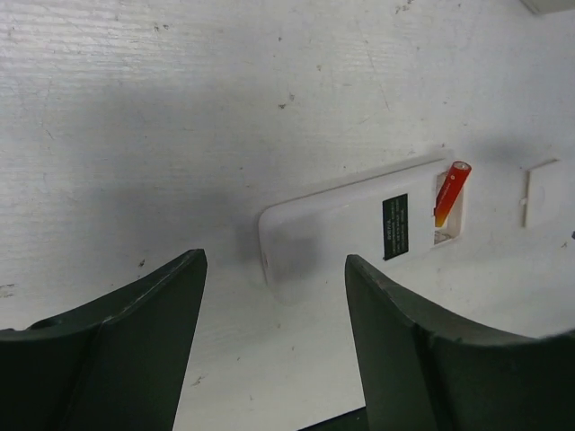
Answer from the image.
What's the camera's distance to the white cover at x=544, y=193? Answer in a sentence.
Measured from the camera, the white cover at x=544, y=193 is 26.6 cm away.

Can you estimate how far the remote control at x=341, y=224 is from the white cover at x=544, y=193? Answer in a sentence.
The white cover at x=544, y=193 and the remote control at x=341, y=224 sit about 19.0 cm from each other.

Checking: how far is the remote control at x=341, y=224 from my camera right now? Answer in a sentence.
The remote control at x=341, y=224 is at a depth of 18.0 cm.

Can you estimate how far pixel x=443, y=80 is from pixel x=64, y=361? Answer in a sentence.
The segment joining pixel x=64, y=361 and pixel x=443, y=80 has a length of 21.4 cm.

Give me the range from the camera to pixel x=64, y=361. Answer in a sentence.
Relative to the camera, pixel x=64, y=361 sits at a depth of 5.7 cm.

